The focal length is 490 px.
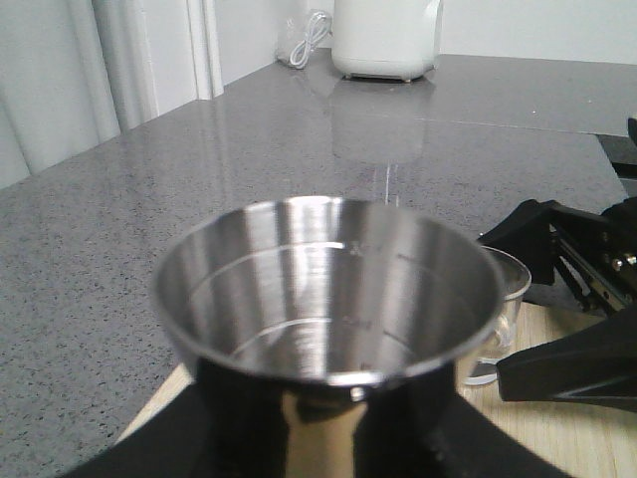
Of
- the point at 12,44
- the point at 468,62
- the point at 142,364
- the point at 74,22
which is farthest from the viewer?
the point at 468,62

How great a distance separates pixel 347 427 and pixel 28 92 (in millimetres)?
610

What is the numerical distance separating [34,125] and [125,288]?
31.1 centimetres

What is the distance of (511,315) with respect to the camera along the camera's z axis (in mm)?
251

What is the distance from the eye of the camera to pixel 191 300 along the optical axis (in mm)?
105

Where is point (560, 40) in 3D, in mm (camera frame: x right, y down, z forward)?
(580, -428, 1189)

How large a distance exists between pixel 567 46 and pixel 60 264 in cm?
121.8

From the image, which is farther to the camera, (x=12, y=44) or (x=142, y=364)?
(x=12, y=44)

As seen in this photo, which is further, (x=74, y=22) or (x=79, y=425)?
(x=74, y=22)

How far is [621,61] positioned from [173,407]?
4.555 ft

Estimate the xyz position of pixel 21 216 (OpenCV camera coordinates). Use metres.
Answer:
(-0.280, -0.002, 0.466)

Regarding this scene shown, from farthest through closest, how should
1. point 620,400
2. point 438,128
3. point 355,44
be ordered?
point 355,44 > point 438,128 > point 620,400

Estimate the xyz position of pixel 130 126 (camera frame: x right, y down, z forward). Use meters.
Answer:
(-0.272, -0.133, 0.714)

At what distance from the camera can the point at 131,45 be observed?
688 millimetres

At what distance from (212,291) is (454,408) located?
61 millimetres

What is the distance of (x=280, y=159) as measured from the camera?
0.607 m

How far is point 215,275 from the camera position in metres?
0.115

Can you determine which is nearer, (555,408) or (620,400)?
(620,400)

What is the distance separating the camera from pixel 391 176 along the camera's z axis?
0.563 meters

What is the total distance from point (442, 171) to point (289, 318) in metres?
0.476

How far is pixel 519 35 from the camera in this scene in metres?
1.204

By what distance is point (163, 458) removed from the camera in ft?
0.203

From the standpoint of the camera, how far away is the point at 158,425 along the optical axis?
2.73 inches
